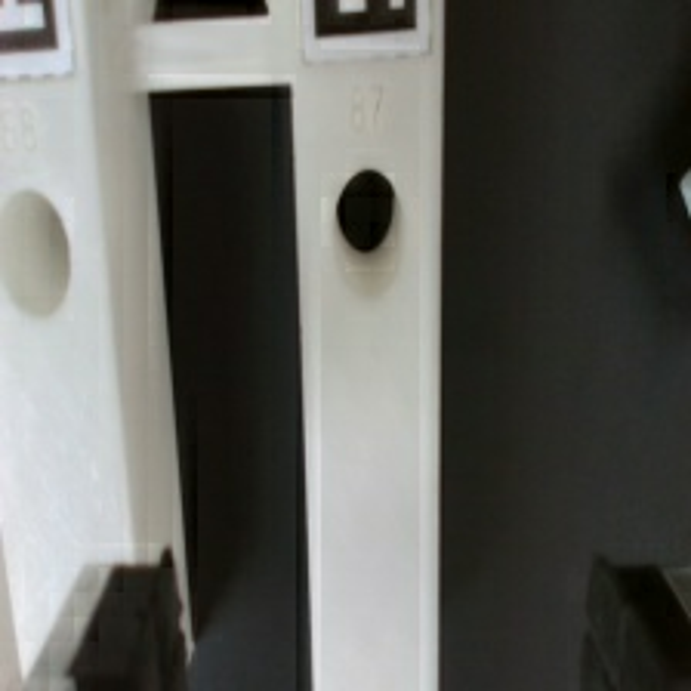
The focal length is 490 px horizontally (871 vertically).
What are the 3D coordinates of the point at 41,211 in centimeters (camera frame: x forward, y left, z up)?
(10.8, 6.8, 1.6)

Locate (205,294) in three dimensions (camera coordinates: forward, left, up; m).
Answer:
(0.135, 0.040, 0.007)

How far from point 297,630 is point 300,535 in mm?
18

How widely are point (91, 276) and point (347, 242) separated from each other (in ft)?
0.203

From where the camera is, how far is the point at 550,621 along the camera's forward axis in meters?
0.151

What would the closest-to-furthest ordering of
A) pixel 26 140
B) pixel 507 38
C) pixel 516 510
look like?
pixel 26 140, pixel 507 38, pixel 516 510

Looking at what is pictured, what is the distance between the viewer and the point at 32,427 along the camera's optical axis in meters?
0.108

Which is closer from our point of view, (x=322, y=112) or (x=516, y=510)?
(x=322, y=112)

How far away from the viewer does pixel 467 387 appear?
14.0 centimetres

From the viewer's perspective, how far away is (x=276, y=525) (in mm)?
146

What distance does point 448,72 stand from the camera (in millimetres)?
127

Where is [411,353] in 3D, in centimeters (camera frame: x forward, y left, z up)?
(10.7, -1.4, -0.2)

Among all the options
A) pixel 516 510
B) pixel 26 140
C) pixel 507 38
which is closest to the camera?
pixel 26 140

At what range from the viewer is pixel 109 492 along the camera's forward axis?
0.363ft

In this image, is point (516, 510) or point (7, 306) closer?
point (7, 306)

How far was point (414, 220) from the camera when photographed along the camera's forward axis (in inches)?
4.05

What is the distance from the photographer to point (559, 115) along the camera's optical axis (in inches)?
5.06

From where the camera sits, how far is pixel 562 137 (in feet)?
0.424

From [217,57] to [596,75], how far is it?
0.095 meters

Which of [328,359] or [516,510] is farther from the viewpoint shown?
[516,510]

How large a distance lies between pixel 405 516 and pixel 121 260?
7.2 cm

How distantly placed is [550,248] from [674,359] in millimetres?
41

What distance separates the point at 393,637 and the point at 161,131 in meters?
0.094
